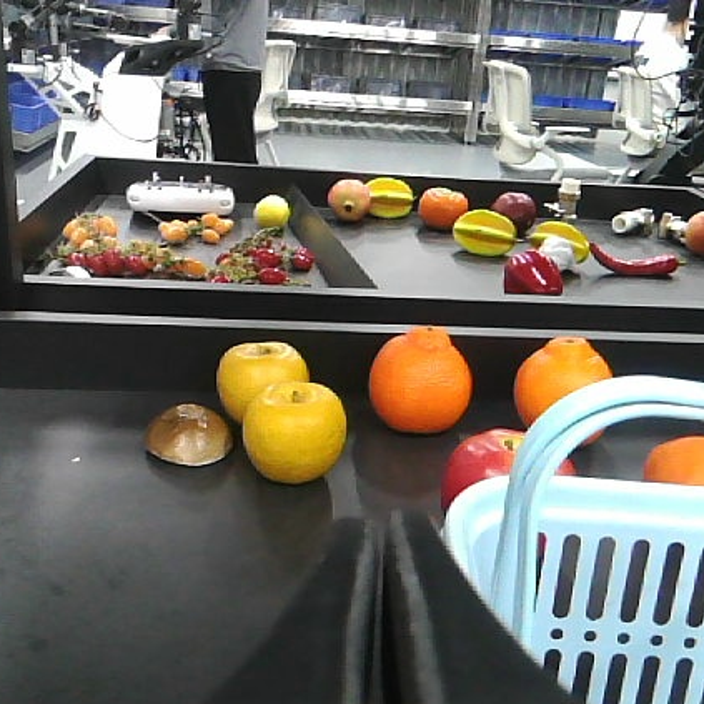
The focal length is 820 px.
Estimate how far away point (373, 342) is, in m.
0.807
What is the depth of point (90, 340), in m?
0.777
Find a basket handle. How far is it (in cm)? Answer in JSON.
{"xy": [613, 400], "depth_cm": 24.5}
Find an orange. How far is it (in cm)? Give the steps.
Position in the image: (421, 375)
Edge pixels: (395, 336), (442, 430)
Span in the image = sqrt((442 - 395)^2 + (430 - 336)^2) = 105 px
Real span ≈ 9.6 cm
Depth = focal length * real span / span in the image = 820 * 9.6 / 105 = 75.0 cm
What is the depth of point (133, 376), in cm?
79.9
